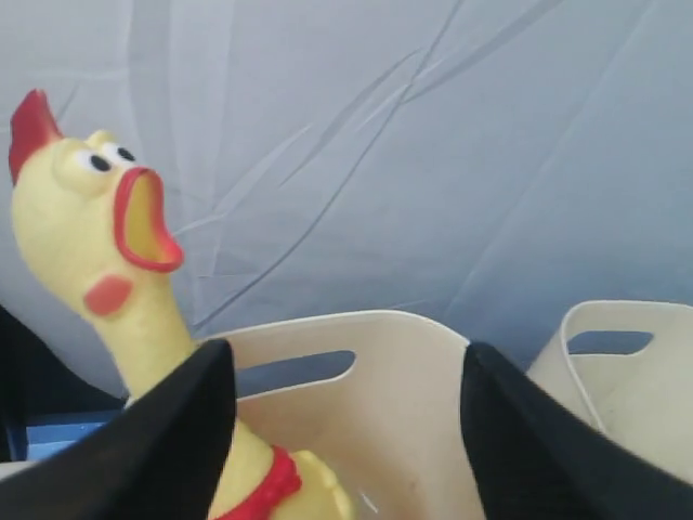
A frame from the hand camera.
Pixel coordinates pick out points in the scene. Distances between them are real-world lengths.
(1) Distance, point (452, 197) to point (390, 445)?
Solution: approx 21 cm
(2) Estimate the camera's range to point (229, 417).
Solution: Estimated at 11 cm.
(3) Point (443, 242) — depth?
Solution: Close to 48 cm.
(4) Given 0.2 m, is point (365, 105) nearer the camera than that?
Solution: No
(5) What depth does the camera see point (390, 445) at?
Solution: Approximately 32 cm.
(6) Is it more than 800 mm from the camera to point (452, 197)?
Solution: No
